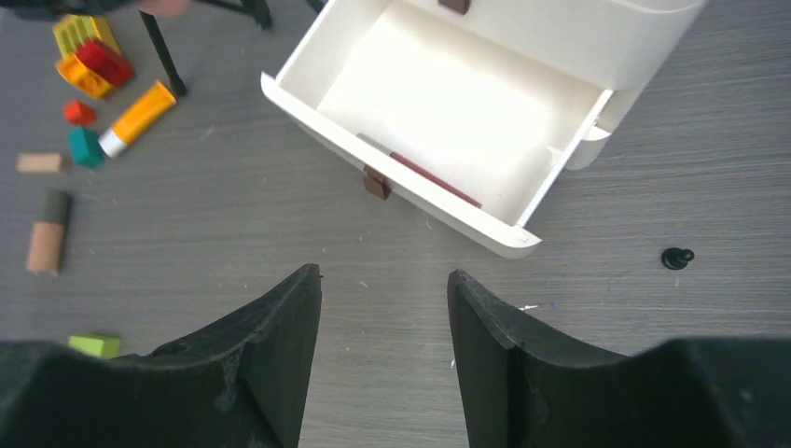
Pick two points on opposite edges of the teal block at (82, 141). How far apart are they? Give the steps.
Physical span ≈ 5.9 cm
Edge pixels: (78, 127), (92, 167)
Span in the image = √((92 - 78)² + (167 - 127)²) = 42 px
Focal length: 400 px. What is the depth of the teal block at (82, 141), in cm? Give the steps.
Depth = focal length × physical span / span in the image = 400 × 5.9 / 42 = 56.2 cm
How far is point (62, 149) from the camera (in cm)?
58.1
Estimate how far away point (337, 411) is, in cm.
42.0
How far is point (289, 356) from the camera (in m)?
0.10
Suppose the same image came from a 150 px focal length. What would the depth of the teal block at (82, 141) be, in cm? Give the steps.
Depth = focal length × physical span / span in the image = 150 × 5.9 / 42 = 21.1 cm
